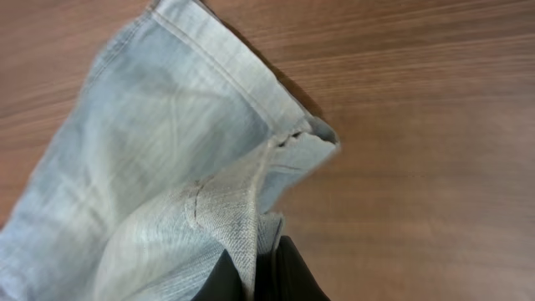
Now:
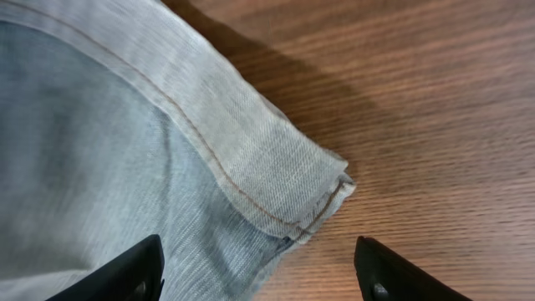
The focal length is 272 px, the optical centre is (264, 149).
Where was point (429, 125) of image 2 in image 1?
[363, 107]
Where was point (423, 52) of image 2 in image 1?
[363, 72]
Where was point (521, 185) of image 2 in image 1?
[403, 141]
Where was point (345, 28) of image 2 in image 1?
[330, 57]
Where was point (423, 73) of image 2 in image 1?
[362, 82]
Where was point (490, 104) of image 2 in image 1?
[391, 100]
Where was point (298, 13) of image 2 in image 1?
[310, 47]
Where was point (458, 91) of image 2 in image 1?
[377, 92]
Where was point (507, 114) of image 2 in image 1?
[398, 106]
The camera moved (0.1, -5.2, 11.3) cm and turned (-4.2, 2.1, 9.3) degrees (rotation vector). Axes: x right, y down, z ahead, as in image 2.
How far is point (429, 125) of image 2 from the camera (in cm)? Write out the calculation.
In image 1: (363, 107)
Lens distortion: small
Corrected for the turn = (363, 107) rotated by (4.2, -2.1, -9.3) degrees = (344, 72)
Shift in x = 344 − 429 = -85 px
Pixels from centre = 344 − 264 = 80 px
Depth = (focal length × move right − pixels from centre × move ahead) ÷ shift = (272 × 0.1 − 80 × 11.3) ÷ (-85) = (27.2 − 904) ÷ (-85) = -876.8 ÷ (-85) = 10.3 cm
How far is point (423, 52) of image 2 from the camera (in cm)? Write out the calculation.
In image 1: (363, 72)
Lens distortion: small
Corrected for the turn = (363, 72) rotated by (4.2, -2.1, -9.3) degrees = (339, 37)
Shift in x = 339 − 423 = -84 px
Pixels from centre = 339 − 264 = 75 px
Depth = (focal length × move right − pixels from centre × move ahead) ÷ shift = (272 × 0.1 − 75 × 11.3) ÷ (-84) = (27.2 − 847.5) ÷ (-84) = -820.3 ÷ (-84) = 9.8 cm
